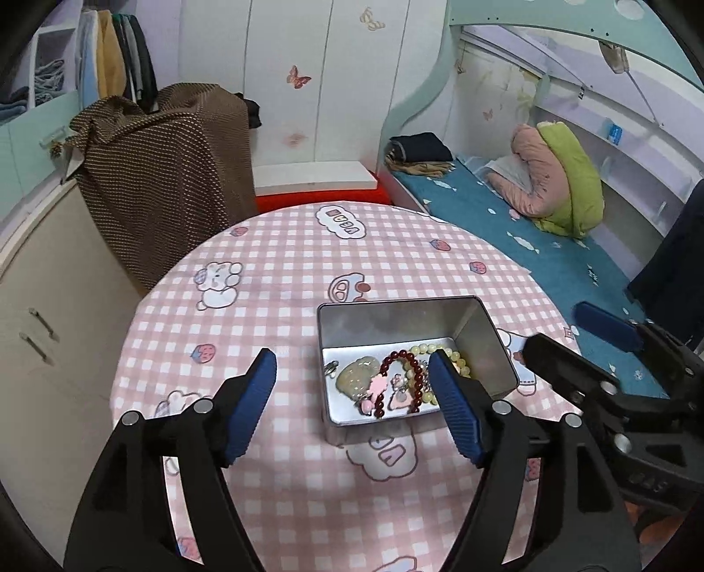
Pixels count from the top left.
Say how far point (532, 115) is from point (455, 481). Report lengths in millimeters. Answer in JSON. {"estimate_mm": 2227}
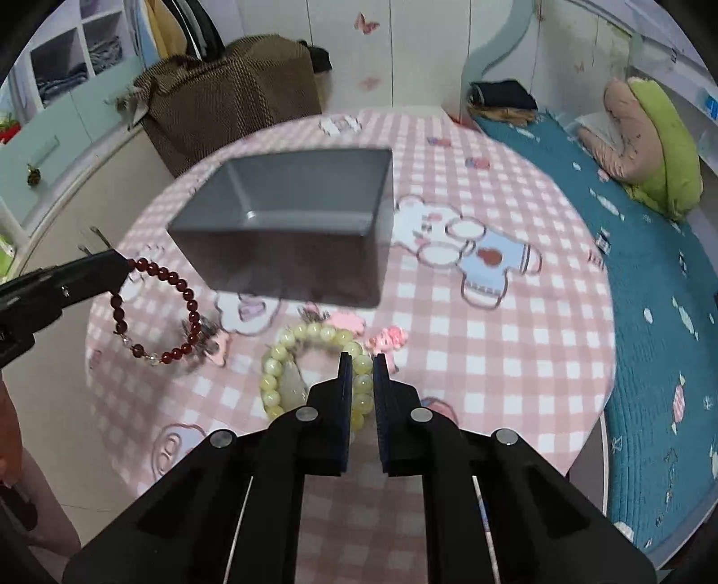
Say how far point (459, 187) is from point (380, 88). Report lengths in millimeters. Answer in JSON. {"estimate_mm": 1338}
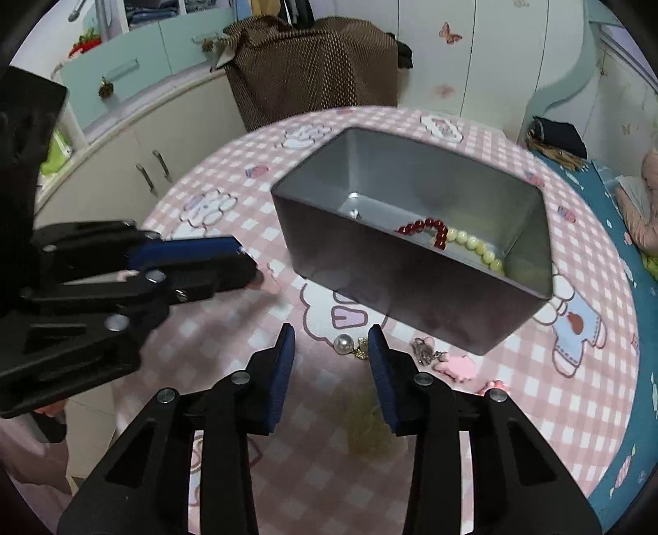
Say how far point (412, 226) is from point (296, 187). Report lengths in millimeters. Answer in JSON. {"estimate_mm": 93}
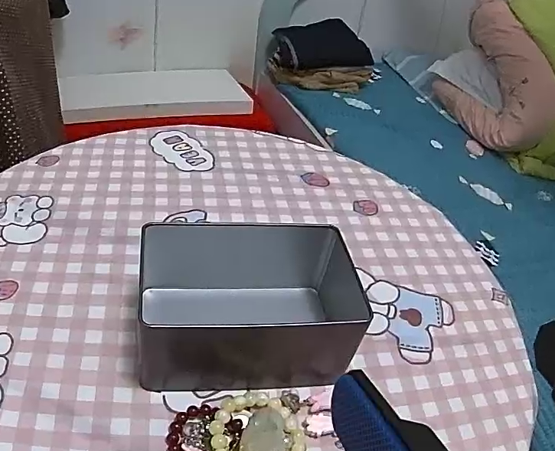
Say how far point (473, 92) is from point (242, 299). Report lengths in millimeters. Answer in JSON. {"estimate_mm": 1420}
